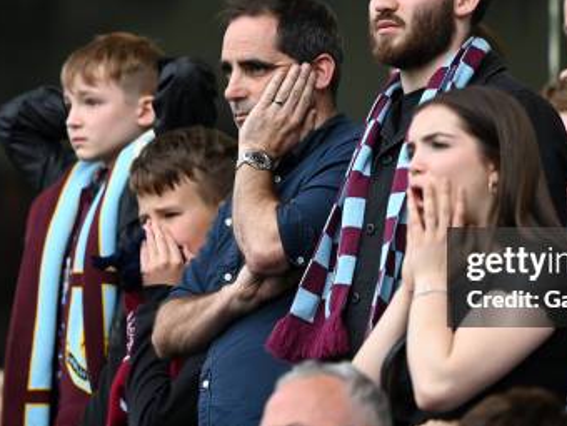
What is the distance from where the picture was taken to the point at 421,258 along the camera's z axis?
11670mm

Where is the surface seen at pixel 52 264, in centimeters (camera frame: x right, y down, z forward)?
(-81, 18, 1677)

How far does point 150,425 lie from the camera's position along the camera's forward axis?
14171mm

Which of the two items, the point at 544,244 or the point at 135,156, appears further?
the point at 135,156

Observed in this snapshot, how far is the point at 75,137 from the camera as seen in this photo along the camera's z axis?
16839 mm

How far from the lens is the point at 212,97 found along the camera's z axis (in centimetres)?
1663

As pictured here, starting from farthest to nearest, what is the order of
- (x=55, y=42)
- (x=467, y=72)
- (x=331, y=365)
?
(x=55, y=42), (x=467, y=72), (x=331, y=365)

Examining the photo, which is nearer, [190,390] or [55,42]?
[190,390]

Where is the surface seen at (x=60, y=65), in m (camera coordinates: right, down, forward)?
(-1.00, -0.66, 21.40)

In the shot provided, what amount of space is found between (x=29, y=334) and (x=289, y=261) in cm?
341

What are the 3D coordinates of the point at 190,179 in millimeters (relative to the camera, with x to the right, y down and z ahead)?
(-294, -106, 15092)

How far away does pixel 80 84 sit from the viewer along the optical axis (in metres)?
16.9

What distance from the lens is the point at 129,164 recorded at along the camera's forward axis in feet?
54.0

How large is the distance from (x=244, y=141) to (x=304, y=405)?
3.19 metres

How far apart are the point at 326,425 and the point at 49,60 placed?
426 inches

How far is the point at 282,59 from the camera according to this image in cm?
1434

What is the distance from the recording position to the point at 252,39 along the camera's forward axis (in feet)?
47.3

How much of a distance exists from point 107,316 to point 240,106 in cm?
200

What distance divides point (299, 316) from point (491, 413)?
8.35ft

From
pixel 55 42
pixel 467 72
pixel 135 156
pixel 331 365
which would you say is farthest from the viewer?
pixel 55 42

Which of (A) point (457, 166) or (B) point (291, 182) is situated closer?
(A) point (457, 166)

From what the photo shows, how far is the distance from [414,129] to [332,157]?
6.65ft

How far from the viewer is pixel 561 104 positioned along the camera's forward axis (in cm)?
1464
